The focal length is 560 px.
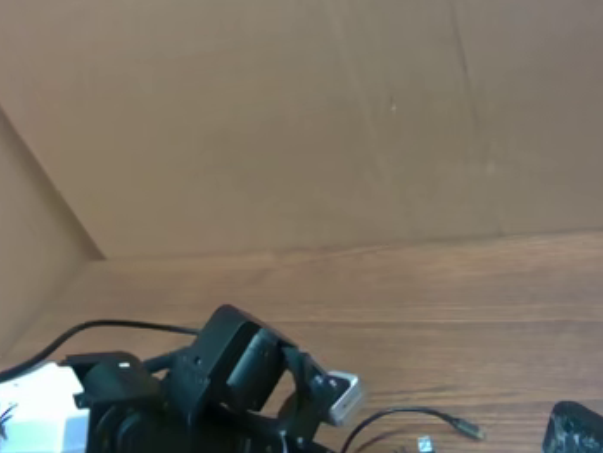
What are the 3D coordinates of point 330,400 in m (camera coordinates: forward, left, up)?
(0.474, -0.024, -0.146)

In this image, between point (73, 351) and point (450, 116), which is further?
point (73, 351)

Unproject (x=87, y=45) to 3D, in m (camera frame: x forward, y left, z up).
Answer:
(0.842, 0.330, 0.278)

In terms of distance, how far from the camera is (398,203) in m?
0.823

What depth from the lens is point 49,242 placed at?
3.757 feet

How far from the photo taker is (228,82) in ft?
2.604

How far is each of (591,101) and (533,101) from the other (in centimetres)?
6.0

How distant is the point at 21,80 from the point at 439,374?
82.6cm

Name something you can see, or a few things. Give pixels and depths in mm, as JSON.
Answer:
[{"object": "brown cardboard wall", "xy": [418, 70], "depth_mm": 687}]

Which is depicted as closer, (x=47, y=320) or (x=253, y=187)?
(x=253, y=187)

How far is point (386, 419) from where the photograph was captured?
0.629 metres

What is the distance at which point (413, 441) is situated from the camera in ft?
1.954

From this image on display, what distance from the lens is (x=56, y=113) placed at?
965 millimetres

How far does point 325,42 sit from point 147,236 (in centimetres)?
56.8

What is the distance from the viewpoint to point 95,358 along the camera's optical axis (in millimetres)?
395

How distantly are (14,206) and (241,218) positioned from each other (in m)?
0.479

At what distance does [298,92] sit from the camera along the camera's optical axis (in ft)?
2.511

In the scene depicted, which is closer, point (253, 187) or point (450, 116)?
point (450, 116)
